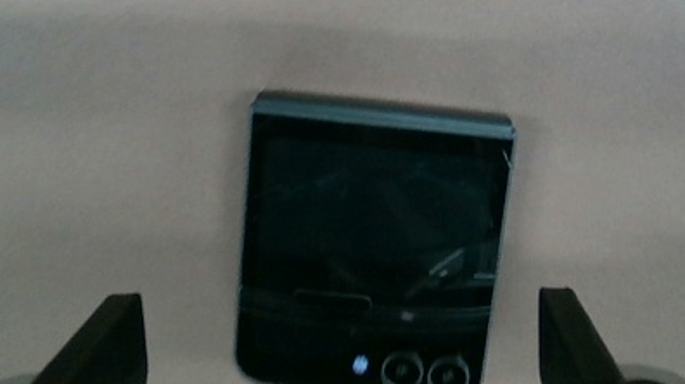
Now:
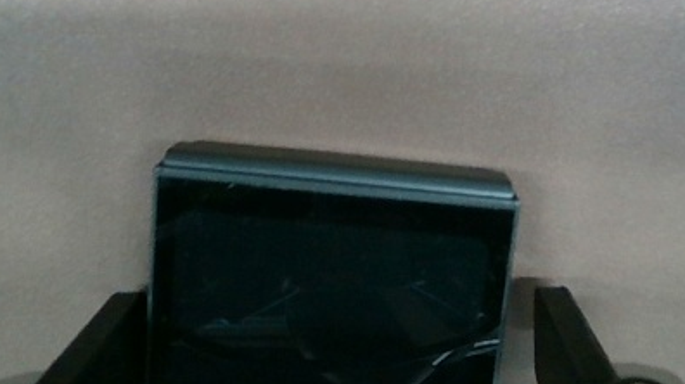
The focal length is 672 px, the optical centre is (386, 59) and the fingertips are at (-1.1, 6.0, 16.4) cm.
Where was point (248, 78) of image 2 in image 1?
[314, 43]
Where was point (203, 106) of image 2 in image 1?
[279, 64]
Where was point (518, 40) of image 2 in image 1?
[517, 16]
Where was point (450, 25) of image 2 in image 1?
[466, 4]
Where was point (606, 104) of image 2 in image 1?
[584, 66]
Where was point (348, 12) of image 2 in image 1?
out of view
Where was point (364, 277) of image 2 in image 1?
[401, 190]
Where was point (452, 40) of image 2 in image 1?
[468, 16]
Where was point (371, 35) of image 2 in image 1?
[407, 12]
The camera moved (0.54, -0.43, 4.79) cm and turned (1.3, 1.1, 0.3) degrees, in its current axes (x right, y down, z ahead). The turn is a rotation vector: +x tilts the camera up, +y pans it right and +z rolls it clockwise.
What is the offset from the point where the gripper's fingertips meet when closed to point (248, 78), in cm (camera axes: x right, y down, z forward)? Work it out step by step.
In image 1: (314, 43)
Lens distortion: small
Without the rotation = (314, 43) rotated by (-1.3, -1.1, -0.3) degrees = (301, 59)
Disparity in x = 301 - 248 = 53 px
Pixels from centre = 301 - 386 = -85 px
Depth = (focal length * move right - pixels from centre * move ahead) / disparity = (672 * 0.54 - (-85) * 4.79) / 53 = (362.88 - (-407.15)) / 53 = 770.03 / 53 = 14.5 cm
Right of the camera = (x - centre x) * depth / focal length = (248 - 386) * 14.5 / 672 = -3.0 cm
Down from the camera = (y - centre y) * depth / focal length = (78 - 59) * 14.5 / 672 = 0.4 cm
Offset = (right, down, depth) - fingertips = (-3.0, 0.4, 14.5) - (-1.1, 6.0, 16.4) = (-1.9, -5.6, -1.9) cm
Between the fingers? no
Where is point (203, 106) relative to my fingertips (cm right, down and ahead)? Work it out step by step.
In image 1: (279, 64)
Lens distortion: small
Without the rotation = (279, 64) rotated by (-1.3, -1.1, -0.3) degrees = (266, 80)
Disparity in x = 266 - 203 = 63 px
Pixels from centre = 266 - 386 = -120 px
Depth = (focal length * move right - pixels from centre * move ahead) / disparity = (672 * 0.54 - (-120) * 4.79) / 63 = (362.88 - (-574.8)) / 63 = 937.68 / 63 = 14.9 cm
Right of the camera = (x - centre x) * depth / focal length = (203 - 386) * 14.9 / 672 = -4.1 cm
Down from the camera = (y - centre y) * depth / focal length = (106 - 59) * 14.9 / 672 = 1.0 cm
Offset = (right, down, depth) - fingertips = (-4.1, 1.0, 14.9) - (-1.1, 6.0, 16.4) = (-3.0, -5.0, -1.5) cm
Between the fingers? no
